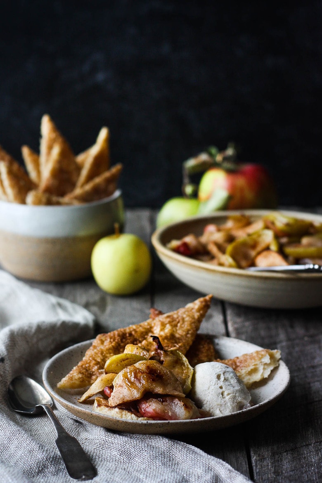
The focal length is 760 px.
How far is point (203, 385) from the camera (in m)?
0.55
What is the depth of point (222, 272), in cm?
74.5
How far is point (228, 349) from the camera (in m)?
0.64
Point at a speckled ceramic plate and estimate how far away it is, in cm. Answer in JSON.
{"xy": [166, 427], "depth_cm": 52.3}
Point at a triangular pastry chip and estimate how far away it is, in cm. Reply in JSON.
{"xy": [140, 335], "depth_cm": 63.3}
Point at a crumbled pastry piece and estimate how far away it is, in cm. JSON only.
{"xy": [254, 365], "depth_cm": 58.9}
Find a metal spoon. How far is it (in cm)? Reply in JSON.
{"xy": [65, 442], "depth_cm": 53.7}
